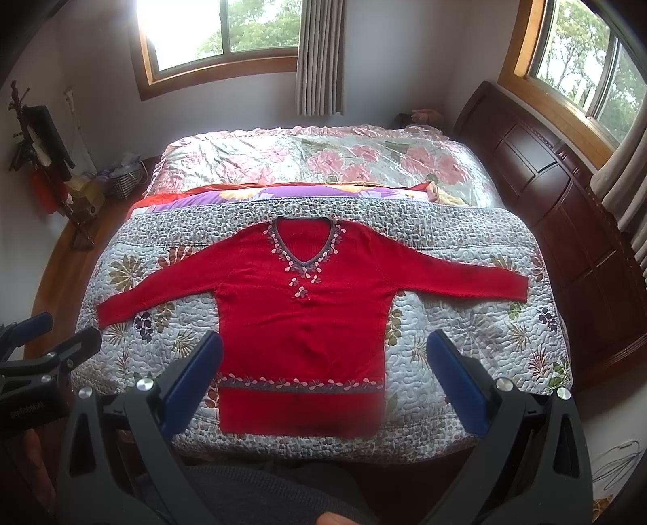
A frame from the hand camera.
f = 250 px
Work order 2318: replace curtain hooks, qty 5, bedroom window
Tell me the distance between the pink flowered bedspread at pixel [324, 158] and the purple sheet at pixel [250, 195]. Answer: 66.5cm.
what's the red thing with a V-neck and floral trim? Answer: a long-sleeved sweater
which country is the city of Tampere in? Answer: Finland
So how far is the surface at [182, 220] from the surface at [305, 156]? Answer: 80.6cm.
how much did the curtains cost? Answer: can't tell from the photo
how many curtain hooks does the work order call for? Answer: 5 hooks
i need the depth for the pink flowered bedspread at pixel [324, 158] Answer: 127.4cm.
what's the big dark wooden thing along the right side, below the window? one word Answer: headboard
